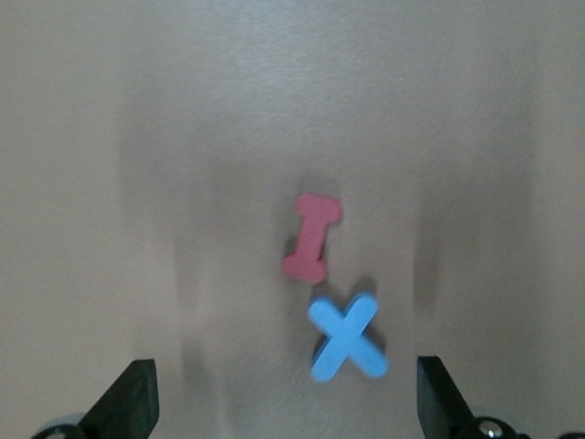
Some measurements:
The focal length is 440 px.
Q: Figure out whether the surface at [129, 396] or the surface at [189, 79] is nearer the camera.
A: Of the surface at [189, 79] and the surface at [129, 396], the lower depth value goes to the surface at [129, 396].
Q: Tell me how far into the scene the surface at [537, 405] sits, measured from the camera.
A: The surface at [537, 405] lies at roughly 17.5 centimeters from the camera.
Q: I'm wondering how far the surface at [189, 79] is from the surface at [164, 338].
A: The Euclidean distance from the surface at [164, 338] to the surface at [189, 79] measures 10.3 centimeters.
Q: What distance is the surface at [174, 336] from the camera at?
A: The range from the camera to the surface at [174, 336] is 18.4 centimeters.
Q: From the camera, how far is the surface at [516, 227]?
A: Measured from the camera, the surface at [516, 227] is 16.5 centimeters away.
